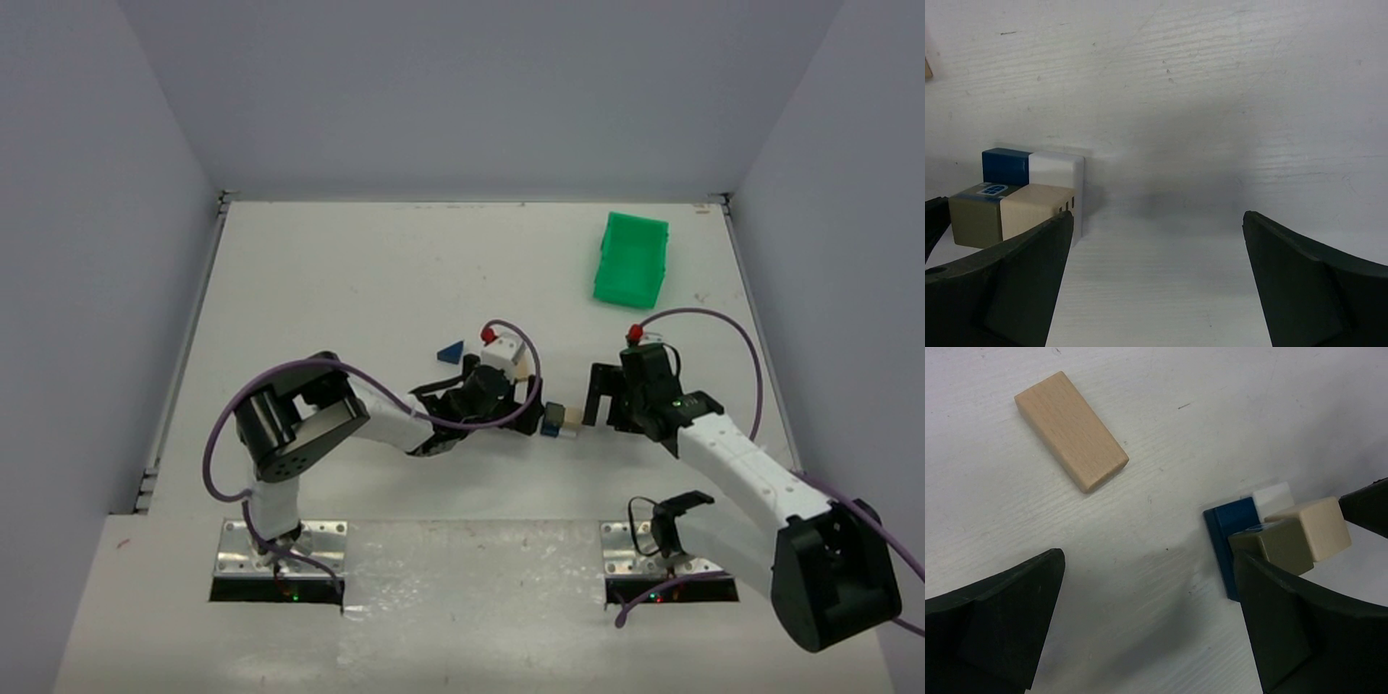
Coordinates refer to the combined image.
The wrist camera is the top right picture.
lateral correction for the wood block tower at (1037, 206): left: 6 centimetres
